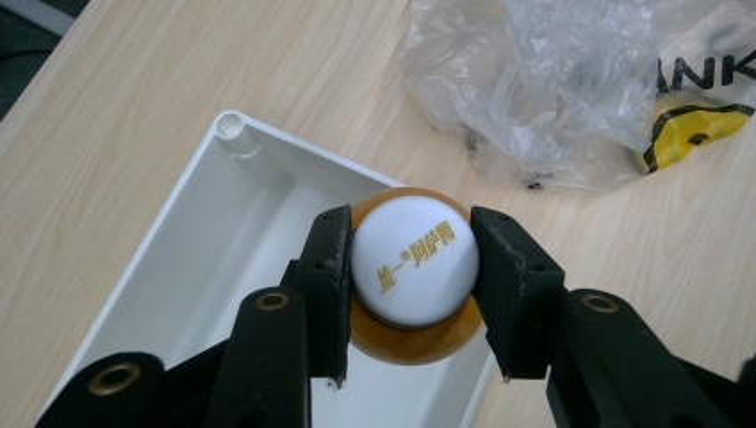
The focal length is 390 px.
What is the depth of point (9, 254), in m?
0.309
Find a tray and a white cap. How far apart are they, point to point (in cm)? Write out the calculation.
Tray: at (262, 181), depth ≈ 28.9 cm
White cap: at (416, 248), depth ≈ 8.8 cm
Gap across the image ≈ 10.0 cm
Depth gap = 28.9 - 8.8 = 20.1 cm
Total distance = √(gap across the image² + depth gap²) = √(10.0² + 20.1²) = 22.5 cm
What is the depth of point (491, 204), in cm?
28.9
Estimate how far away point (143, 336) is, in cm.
24.2
